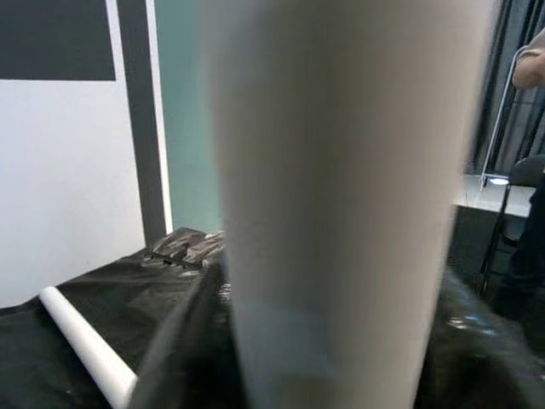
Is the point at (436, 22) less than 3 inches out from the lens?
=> Yes.
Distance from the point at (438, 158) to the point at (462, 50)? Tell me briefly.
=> I get 0.6 inches.
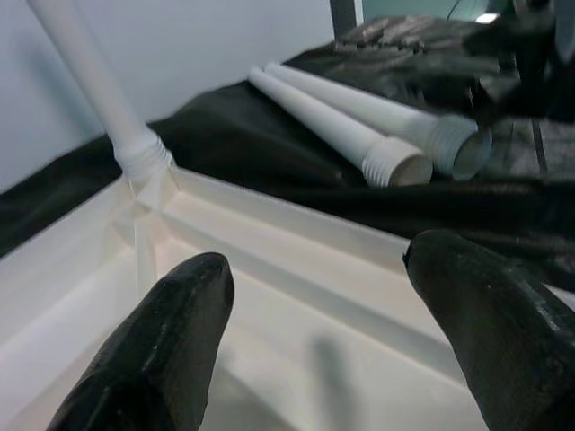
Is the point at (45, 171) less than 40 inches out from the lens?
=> Yes.
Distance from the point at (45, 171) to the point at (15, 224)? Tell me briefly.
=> I get 3.8 inches.
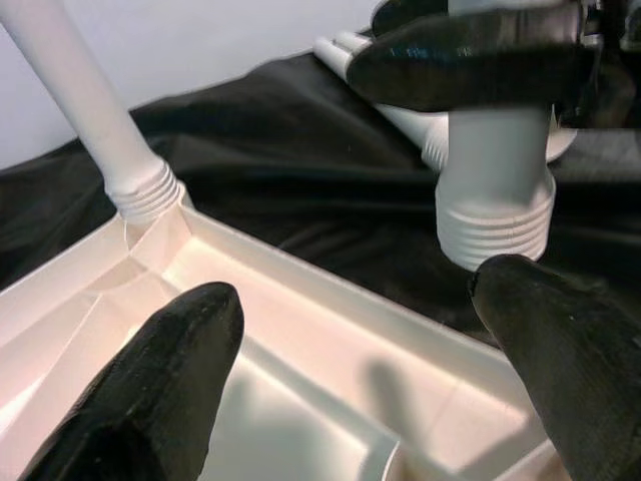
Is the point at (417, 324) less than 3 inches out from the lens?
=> No.
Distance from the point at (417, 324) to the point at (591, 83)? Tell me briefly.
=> I get 4.9 inches.
